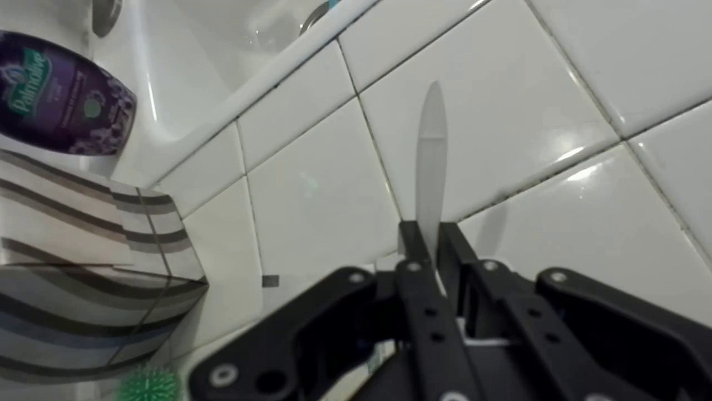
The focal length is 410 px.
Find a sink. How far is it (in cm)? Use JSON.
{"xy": [183, 72], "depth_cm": 54.2}
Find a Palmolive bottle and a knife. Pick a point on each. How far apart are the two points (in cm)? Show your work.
Palmolive bottle: at (64, 92), depth ~ 40.4 cm
Knife: at (431, 162), depth ~ 16.4 cm
Difference across the image ~ 33.3 cm
Depth difference = 40.4 - 16.4 = 24.0 cm
Straight-line distance = sqrt(difference across the image**2 + depth difference**2) = sqrt(33.3**2 + 24.0**2) = 41.0 cm
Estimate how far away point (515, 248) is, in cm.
20.0
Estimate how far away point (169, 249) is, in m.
0.315
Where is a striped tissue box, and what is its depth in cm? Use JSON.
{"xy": [83, 289], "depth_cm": 25.3}
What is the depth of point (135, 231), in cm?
30.4
